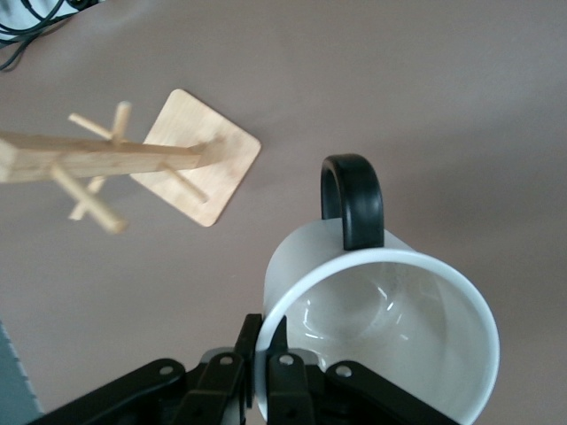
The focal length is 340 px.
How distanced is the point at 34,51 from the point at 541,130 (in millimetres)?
779

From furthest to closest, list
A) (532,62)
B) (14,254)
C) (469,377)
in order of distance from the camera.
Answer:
1. (14,254)
2. (532,62)
3. (469,377)

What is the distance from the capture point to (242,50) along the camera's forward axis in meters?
0.508

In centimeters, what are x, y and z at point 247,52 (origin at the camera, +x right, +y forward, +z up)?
(-5.8, 50.8, 24.3)

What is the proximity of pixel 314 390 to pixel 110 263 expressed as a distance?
0.573 meters

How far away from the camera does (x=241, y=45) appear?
50.8 cm

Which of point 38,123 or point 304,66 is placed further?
point 38,123

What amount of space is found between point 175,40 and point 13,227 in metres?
0.430

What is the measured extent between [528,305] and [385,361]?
0.461 metres

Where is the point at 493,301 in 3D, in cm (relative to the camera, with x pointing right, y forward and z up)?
(32.1, 52.9, -13.3)

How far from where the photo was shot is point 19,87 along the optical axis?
1.818ft

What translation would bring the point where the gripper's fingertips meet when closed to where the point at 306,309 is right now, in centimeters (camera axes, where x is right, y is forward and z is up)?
(2.3, 5.3, 0.3)

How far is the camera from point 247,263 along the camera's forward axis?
0.561 meters

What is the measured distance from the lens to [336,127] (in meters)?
0.512

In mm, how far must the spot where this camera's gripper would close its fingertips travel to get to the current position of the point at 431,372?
82

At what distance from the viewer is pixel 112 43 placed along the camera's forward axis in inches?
20.75

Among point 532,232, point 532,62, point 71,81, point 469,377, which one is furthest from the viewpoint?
point 71,81

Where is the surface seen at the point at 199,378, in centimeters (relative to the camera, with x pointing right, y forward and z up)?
(-2.9, 11.3, -5.4)

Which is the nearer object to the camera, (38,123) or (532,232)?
(532,232)

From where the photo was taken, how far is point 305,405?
88 millimetres

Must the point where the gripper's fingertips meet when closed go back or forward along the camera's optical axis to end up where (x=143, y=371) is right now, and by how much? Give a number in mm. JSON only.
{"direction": "back", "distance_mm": 55}

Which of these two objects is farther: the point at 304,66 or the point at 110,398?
the point at 304,66

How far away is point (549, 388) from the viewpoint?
541 millimetres

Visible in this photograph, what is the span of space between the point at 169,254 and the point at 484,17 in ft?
1.923

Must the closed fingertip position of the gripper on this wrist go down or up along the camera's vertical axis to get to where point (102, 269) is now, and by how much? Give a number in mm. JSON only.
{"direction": "down", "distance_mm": 30}

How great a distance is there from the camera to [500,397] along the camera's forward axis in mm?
552

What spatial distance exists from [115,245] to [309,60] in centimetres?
43.5
